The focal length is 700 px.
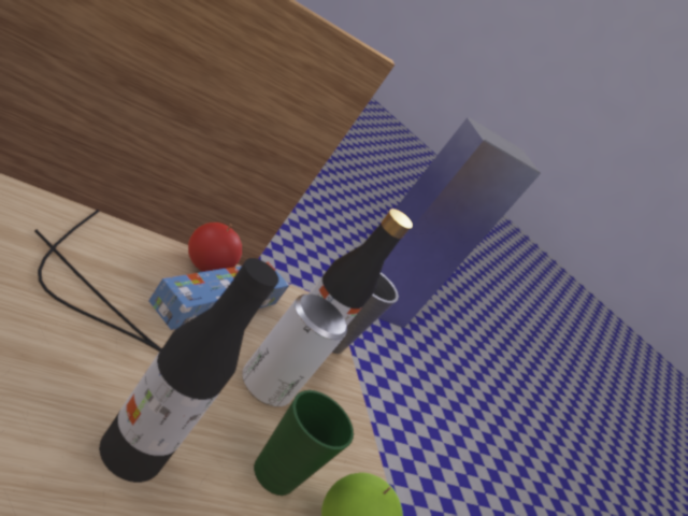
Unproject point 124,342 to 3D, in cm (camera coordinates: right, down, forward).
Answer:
(-22.7, 8.7, 72.8)

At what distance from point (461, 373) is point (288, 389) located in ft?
5.790

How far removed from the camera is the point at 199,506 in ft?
2.066

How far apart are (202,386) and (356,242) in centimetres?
221.1

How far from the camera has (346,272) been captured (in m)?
0.796

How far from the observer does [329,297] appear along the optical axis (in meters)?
0.808

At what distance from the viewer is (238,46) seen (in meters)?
1.114

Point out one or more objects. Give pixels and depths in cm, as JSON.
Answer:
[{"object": "bottle", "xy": [184, 378], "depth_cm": 54.8}, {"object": "cup", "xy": [298, 447], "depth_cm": 65.2}, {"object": "can", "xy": [294, 349], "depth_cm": 74.1}]

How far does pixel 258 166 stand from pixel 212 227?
395 mm

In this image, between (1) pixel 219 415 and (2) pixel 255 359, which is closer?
(1) pixel 219 415

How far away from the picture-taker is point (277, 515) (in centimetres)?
67.5

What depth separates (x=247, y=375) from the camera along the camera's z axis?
78.0 centimetres

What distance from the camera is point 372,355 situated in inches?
86.61

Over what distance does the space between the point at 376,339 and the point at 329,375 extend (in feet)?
4.611

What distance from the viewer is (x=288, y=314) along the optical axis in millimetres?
747

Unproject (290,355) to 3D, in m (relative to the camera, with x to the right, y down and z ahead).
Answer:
(-0.056, 0.103, 0.744)

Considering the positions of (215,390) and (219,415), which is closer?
(215,390)
